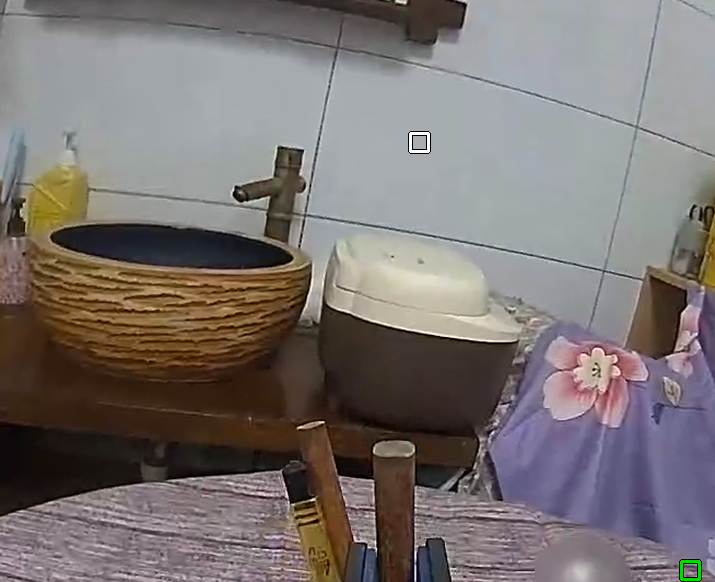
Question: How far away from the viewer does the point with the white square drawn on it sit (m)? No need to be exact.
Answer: 1.18

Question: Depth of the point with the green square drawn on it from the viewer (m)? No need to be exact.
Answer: 0.51

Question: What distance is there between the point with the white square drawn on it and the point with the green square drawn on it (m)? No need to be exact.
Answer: 0.87

